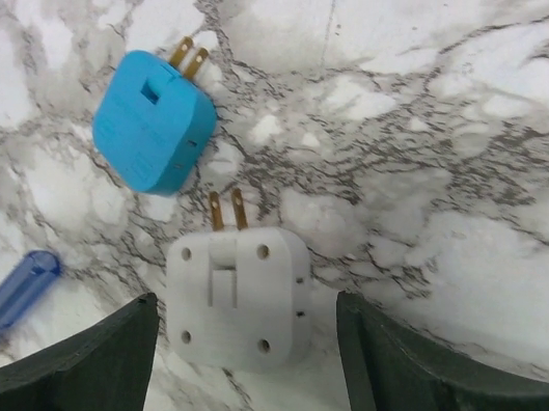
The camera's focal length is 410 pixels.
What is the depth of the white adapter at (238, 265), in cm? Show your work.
Real size ~ 7.7 cm
Opposite edges: (238, 189), (238, 368)
Size in the image = 368 - 189 = 179 px
Depth = focal length * real size / size in the image = 410 * 7.7 / 179 = 17.6 cm
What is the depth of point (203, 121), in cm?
18.5
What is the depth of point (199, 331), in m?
0.17
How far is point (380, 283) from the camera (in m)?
0.15
